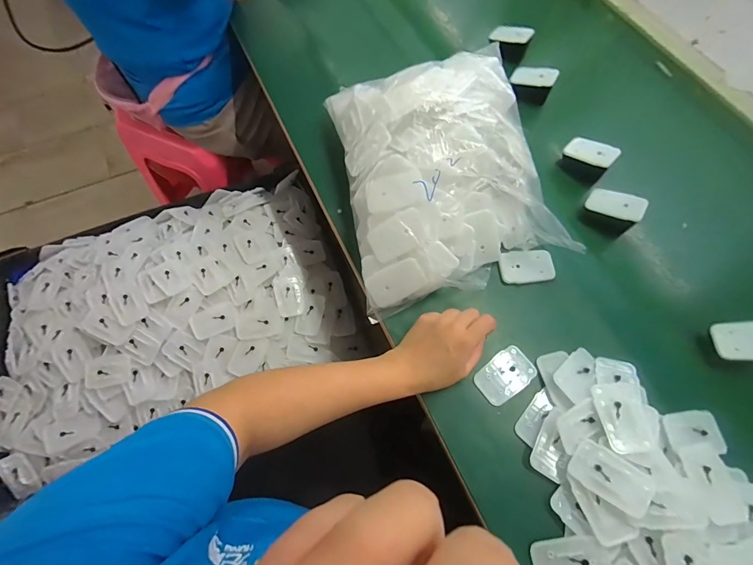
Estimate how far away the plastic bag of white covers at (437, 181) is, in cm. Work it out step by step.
Edge pixels: (406, 68), (477, 289)
Actual size ≈ 30.5 cm
Apparent size = √((477 − 406)² + (289 − 68)²) = 232 px
Focal length ≈ 360 px
Depth = focal length × actual size / apparent size = 360 × 30.5 / 232 = 47.3 cm
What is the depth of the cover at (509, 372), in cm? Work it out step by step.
Edge pixels: (482, 394), (526, 356)
Actual size ≈ 6.8 cm
Apparent size = √((526 − 482)² + (394 − 356)²) = 58 px
Depth = focal length × actual size / apparent size = 360 × 6.8 / 58 = 42.2 cm
